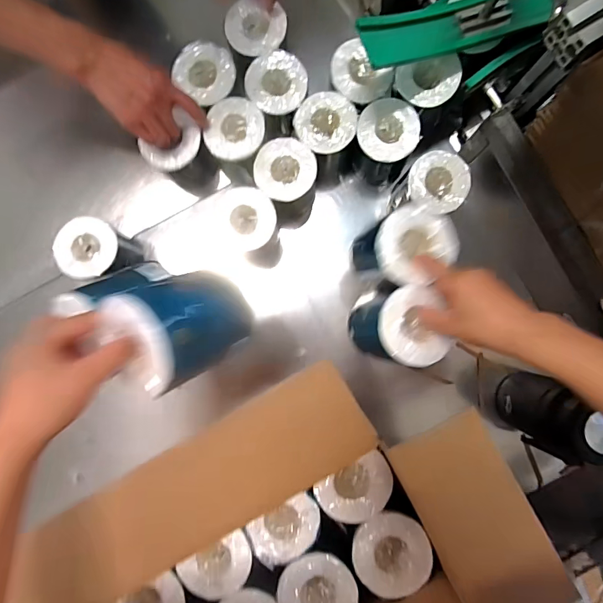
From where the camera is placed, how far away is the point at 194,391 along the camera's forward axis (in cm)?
73.5

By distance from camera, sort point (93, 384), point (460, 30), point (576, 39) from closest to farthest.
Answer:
point (93, 384) < point (576, 39) < point (460, 30)

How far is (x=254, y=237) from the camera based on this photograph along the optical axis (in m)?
0.611

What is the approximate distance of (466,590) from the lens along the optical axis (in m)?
0.372

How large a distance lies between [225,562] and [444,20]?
73.3 centimetres

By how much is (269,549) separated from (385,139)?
579 millimetres

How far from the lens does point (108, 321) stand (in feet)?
1.161

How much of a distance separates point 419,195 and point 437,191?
0.085 ft

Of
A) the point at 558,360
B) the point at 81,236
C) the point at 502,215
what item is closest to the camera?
the point at 558,360

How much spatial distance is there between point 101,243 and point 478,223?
0.632 metres

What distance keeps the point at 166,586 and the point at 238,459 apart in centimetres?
25.8

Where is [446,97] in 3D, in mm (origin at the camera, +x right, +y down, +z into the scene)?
(208, -294, 599)

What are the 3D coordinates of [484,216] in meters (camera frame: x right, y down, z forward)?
(0.322, -0.149, 0.727)

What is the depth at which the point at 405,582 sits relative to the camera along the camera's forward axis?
0.470m

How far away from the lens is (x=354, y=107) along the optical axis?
2.017 feet

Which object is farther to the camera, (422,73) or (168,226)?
(168,226)

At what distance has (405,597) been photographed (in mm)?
471

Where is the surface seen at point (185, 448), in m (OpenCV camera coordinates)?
(-0.100, 0.126, 0.347)

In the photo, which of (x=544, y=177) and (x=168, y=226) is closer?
(x=544, y=177)

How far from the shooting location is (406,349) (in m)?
0.464

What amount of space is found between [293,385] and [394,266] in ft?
0.615

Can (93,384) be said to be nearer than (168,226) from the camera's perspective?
Yes

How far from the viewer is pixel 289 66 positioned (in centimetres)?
61.3
